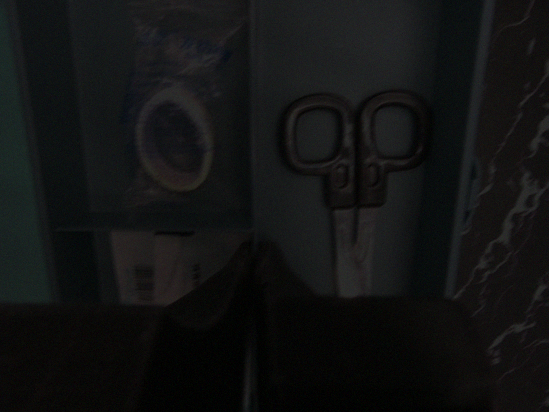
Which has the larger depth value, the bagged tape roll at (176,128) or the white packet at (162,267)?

The white packet

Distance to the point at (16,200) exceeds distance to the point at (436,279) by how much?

4.6 centimetres

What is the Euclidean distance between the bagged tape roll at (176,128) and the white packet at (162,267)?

5.9 centimetres

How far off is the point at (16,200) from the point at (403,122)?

20.2 centimetres

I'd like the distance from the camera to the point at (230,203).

14.1 centimetres

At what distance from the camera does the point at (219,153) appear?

13.4 centimetres

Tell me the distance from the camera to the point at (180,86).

12.2 centimetres

